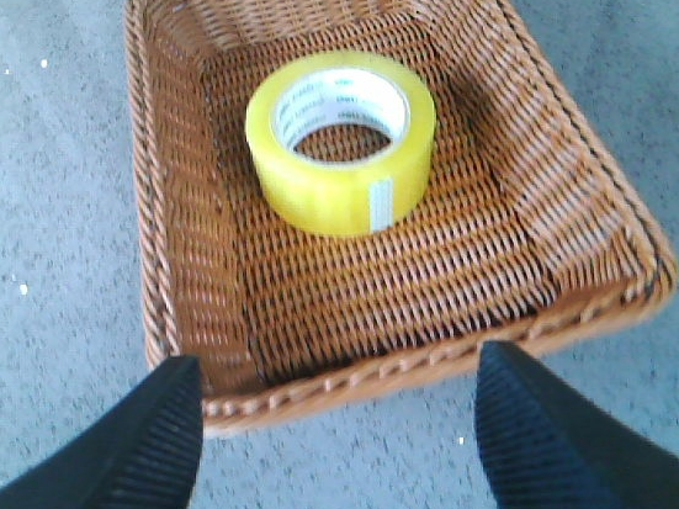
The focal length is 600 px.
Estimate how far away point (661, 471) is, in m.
0.072
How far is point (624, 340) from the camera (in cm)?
32.7
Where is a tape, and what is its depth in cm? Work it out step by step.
Location: (357, 197)
Endpoints: (248, 143), (431, 143)
Size in the image = 431 − 248 = 183 px
True size ≈ 10.4 cm
Distance = focal length × true size ÷ size in the image = 600 × 10.4 ÷ 183 = 34.1 cm
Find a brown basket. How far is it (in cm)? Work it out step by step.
Location: (530, 244)
Endpoints: (139, 218), (575, 105)
Size in the image = √((575 − 139)² + (218 − 105)²) = 450 px
True size ≈ 24.2 cm
Distance = focal length × true size ÷ size in the image = 600 × 24.2 ÷ 450 = 32.3 cm
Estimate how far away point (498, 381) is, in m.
0.106
